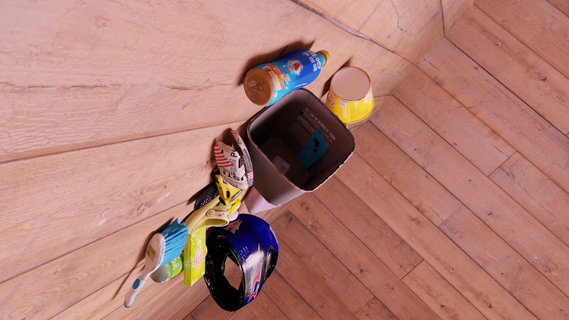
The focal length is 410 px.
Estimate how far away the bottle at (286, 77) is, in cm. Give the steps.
Edges: (245, 94), (329, 53)
Actual size across the line of sight: about 16.3 cm
Size in pixels = sqrt((329 - 245)^2 + (94 - 53)^2) = 93 px
Depth = focal length * actual size / size in pixels = 410 * 16.3 / 93 = 71.9 cm
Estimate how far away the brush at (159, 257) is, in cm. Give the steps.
Edges: (188, 232), (125, 297)
Actual size across the line of sight: about 22.1 cm
Size in pixels = sqrt((188 - 125)^2 + (297 - 232)^2) = 91 px
Depth = focal length * actual size / size in pixels = 410 * 22.1 / 91 = 99.6 cm
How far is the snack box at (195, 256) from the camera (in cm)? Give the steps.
Edges: (194, 231), (194, 283)
Actual size across the line of sight: about 14.3 cm
Size in pixels = 283 - 231 = 52 px
Depth = focal length * actual size / size in pixels = 410 * 14.3 / 52 = 112.8 cm
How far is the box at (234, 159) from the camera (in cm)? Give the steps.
Edges: (230, 130), (246, 189)
Actual size across the line of sight: about 12.6 cm
Size in pixels = sqrt((246 - 230)^2 + (189 - 130)^2) = 61 px
Depth = focal length * actual size / size in pixels = 410 * 12.6 / 61 = 84.7 cm
